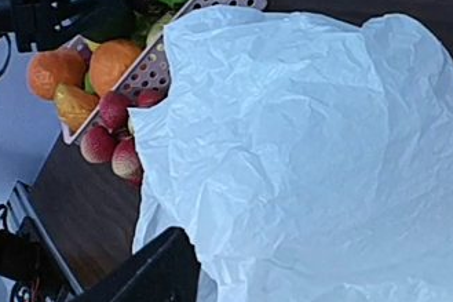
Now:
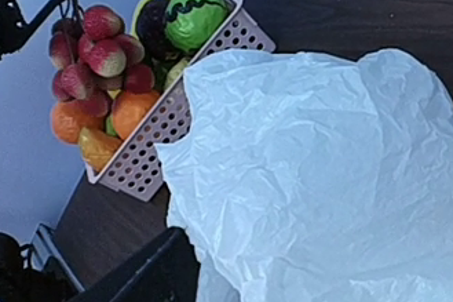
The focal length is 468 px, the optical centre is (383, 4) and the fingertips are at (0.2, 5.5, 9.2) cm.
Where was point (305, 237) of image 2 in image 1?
[294, 235]
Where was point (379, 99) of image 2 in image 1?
[385, 73]
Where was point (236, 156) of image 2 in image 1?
[217, 130]
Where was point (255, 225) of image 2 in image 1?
[236, 221]
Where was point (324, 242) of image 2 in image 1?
[316, 240]
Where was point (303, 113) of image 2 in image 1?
[297, 86]
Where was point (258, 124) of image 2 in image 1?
[244, 94]
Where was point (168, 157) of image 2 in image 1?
[142, 125]
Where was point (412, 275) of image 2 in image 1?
[414, 278]
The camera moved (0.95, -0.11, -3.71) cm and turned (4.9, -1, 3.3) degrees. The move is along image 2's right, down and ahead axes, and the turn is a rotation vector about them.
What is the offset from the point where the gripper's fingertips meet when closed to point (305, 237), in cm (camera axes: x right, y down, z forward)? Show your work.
Match in image 1: (294, 235)
Lens distortion: noticeable, but triangulation still works here
Without the rotation = (294, 235) rotated by (-4.9, 1, -3.3) degrees = (314, 291)
Disparity in y = 291 - 237 = 54 px
Pixels from centre = 291 - 4 = 287 px
Depth = (focal length * move down - pixels from centre * move ahead) / disparity = (468 * (-0.11) - 287 * (-3.71)) / 54 = (-51.48 - (-1064.77)) / 54 = 1013.29 / 54 = 18.8 cm
Right of the camera ~ -3.5 cm
Down from the camera ~ 10.4 cm
From the fingertips = (right, down, depth) - fingertips = (-3.5, 10.4, 18.8) - (0.2, 5.5, 9.2) = (-3.7, 4.9, 9.6) cm
Between the fingers? no
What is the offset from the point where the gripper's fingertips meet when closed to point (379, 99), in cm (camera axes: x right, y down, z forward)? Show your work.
Match in image 1: (385, 73)
Lens distortion: small
Without the rotation = (385, 73) rotated by (-4.9, 1, -3.3) degrees = (398, 114)
Disparity in x = 398 - 379 = 19 px
Pixels from centre = 398 - 383 = 15 px
Depth = (focal length * move right - pixels from centre * move ahead) / disparity = (468 * 0.95 - 15 * (-3.71)) / 19 = (444.6 - (-55.65)) / 19 = 500.25 / 19 = 26.3 cm
Right of the camera ~ -0.3 cm
Down from the camera ~ 5.5 cm
From the fingertips = (right, down, depth) - fingertips = (-0.3, 5.5, 26.3) - (0.2, 5.5, 9.2) = (-0.5, 0.0, 17.1) cm
Between the fingers? no
